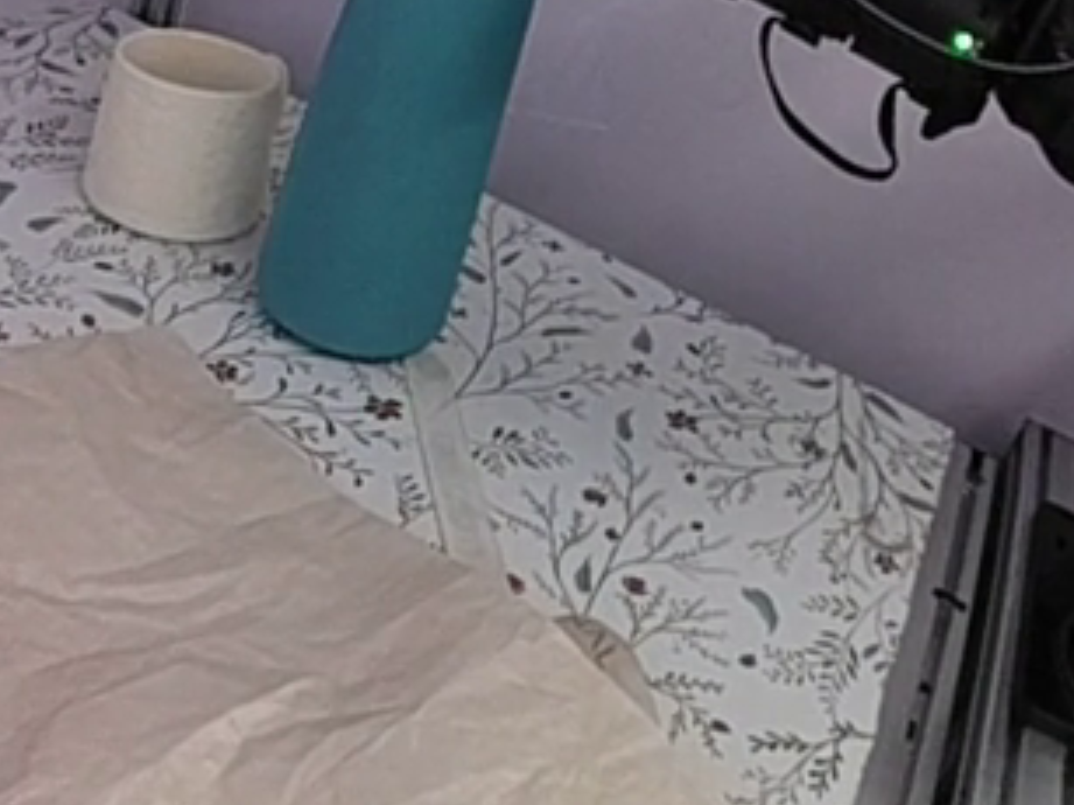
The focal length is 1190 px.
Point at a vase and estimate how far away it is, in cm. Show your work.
Position in the image: (386, 180)
Opposite edges: (308, 104), (492, 159)
Apparent span = √((492 - 308)² + (159 - 104)²) = 192 px
Actual span ≈ 8.8 cm
Distance = focal length · actual span / apparent span = 1190 · 8.8 / 192 = 54.5 cm
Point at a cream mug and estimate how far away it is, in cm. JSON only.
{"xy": [190, 99], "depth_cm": 54.5}
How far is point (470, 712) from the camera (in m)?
0.360
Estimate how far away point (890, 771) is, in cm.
43.9
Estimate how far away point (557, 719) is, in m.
0.369
